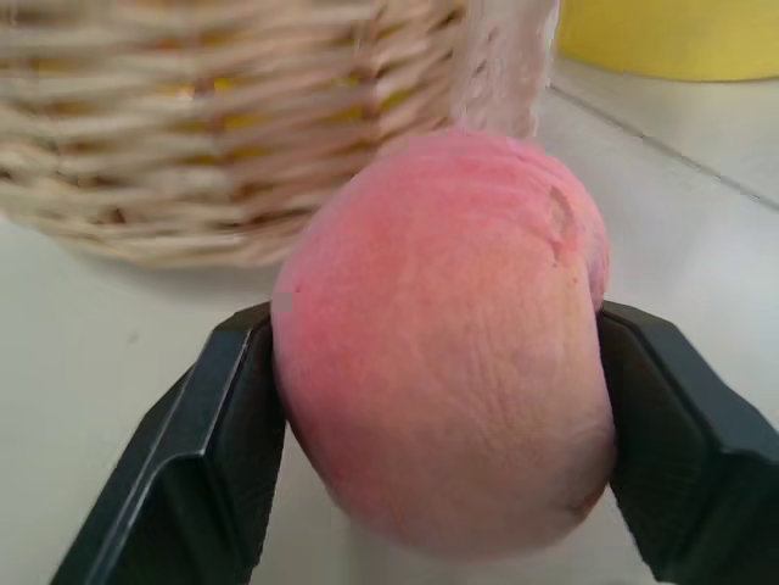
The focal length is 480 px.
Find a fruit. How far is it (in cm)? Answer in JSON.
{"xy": [446, 354], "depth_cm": 6.3}
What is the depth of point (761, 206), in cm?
17.2
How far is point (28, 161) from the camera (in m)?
0.112
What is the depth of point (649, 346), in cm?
6.9
